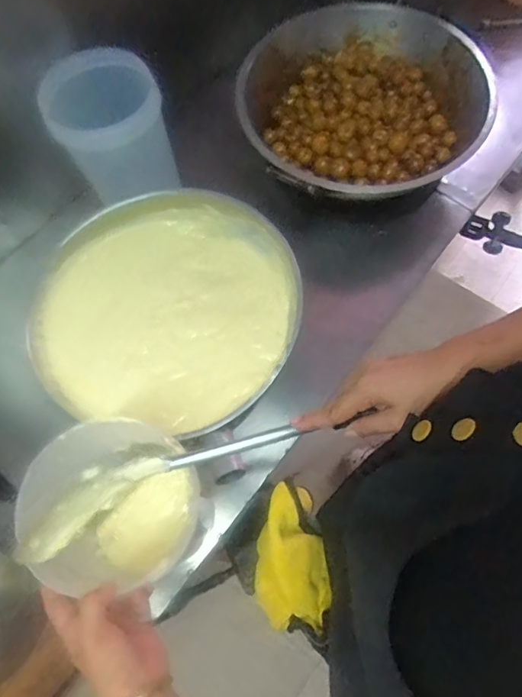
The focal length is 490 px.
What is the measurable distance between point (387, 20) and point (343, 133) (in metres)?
0.248

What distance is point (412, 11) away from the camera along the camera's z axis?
0.840m

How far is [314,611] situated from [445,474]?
28.0cm

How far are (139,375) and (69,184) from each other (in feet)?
1.258

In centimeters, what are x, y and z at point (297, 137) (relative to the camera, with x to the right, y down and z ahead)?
(6.0, -34.9, 80.8)

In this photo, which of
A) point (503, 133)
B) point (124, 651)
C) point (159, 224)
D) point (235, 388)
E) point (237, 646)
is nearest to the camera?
point (124, 651)

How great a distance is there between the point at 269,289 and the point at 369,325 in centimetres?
19.2

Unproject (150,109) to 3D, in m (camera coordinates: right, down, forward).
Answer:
(-0.155, -0.337, 0.698)

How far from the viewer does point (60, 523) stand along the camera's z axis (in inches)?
18.40

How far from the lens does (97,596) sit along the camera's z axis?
0.429 meters

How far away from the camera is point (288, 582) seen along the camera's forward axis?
47.9 centimetres

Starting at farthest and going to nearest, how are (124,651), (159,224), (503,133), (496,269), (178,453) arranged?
1. (496,269)
2. (503,133)
3. (159,224)
4. (178,453)
5. (124,651)

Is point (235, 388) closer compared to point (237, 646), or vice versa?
point (235, 388)

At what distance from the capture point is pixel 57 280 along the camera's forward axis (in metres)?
0.716

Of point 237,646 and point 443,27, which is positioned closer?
point 443,27

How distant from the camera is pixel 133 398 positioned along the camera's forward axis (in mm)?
658

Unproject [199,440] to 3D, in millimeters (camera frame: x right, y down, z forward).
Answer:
(-73, 111, 601)

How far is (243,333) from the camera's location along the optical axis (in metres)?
0.696

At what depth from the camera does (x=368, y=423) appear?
0.444 m

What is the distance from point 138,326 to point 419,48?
68.0cm

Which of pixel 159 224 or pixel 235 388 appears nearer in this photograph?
pixel 235 388

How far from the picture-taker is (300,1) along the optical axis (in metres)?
1.023

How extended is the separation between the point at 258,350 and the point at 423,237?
382 mm
